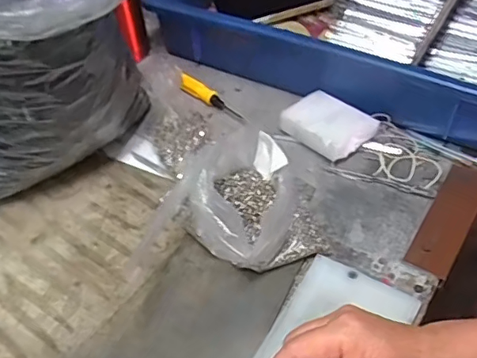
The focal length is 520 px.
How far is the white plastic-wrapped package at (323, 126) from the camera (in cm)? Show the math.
Endpoints: (289, 106), (361, 146)
Actual size ≈ 8.5 cm
Apparent size = sqrt((361 - 289)^2 + (146 - 106)^2) = 82 px
Depth = focal length * actual size / apparent size = 520 * 8.5 / 82 = 53.9 cm
